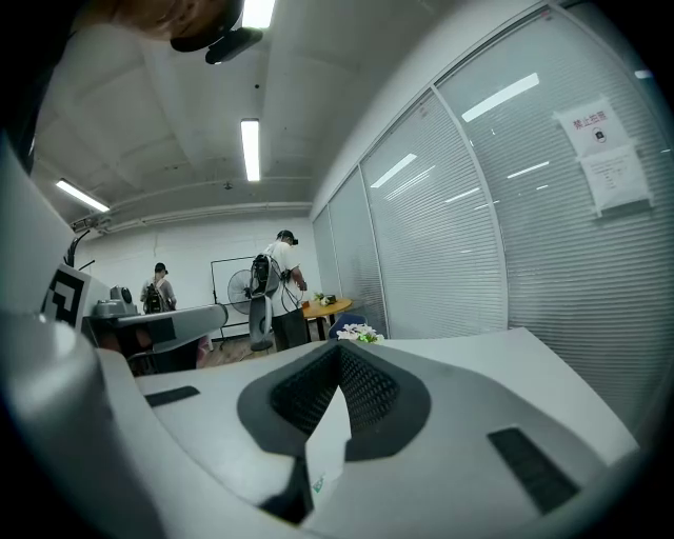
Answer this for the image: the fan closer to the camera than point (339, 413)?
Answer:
No
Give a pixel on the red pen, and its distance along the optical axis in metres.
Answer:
Not in the image
